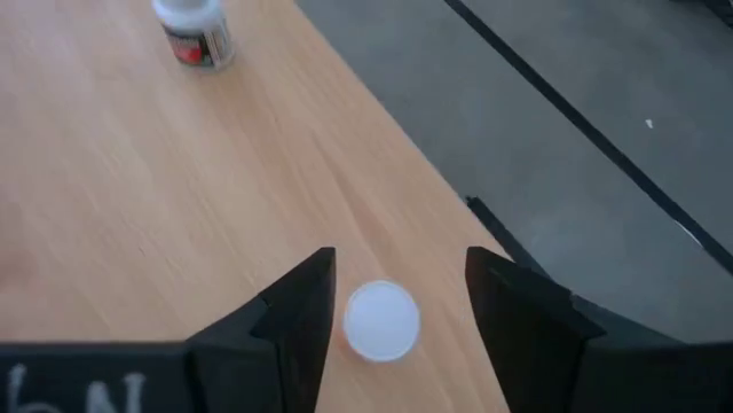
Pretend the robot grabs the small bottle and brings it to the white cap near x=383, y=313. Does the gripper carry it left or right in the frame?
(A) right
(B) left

(A) right

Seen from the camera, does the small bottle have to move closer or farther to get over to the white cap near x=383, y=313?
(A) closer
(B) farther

(A) closer

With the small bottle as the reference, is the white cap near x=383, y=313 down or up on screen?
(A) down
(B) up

(A) down

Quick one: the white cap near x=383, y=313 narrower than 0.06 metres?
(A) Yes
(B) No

(A) Yes

